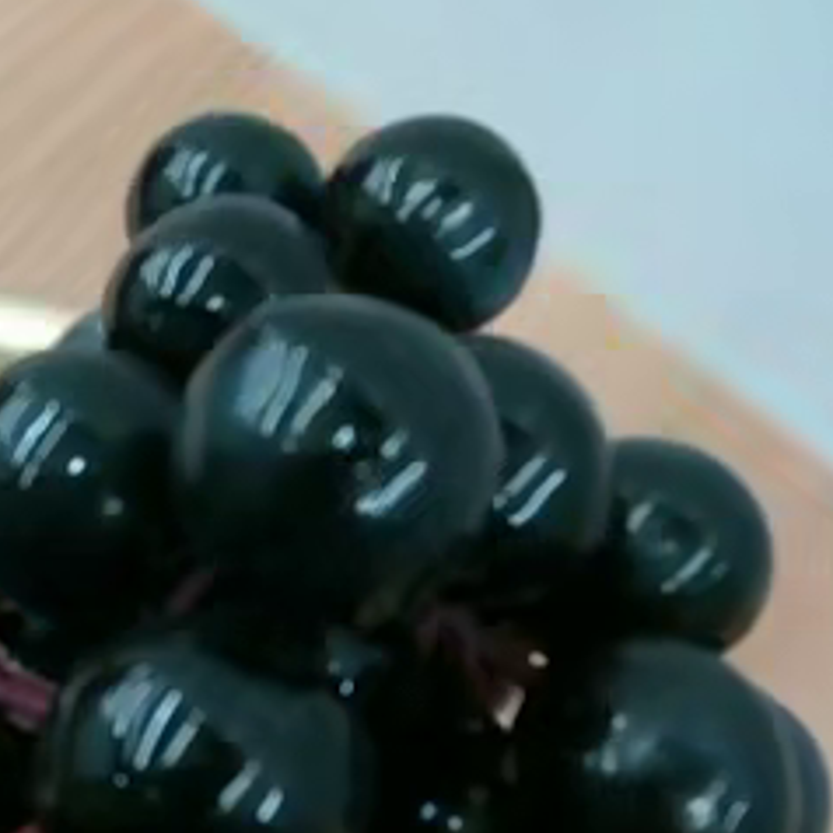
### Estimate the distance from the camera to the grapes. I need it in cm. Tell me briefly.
Somewhere near 9.2 cm.

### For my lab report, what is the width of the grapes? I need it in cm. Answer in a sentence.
It's about 2.3 cm across.

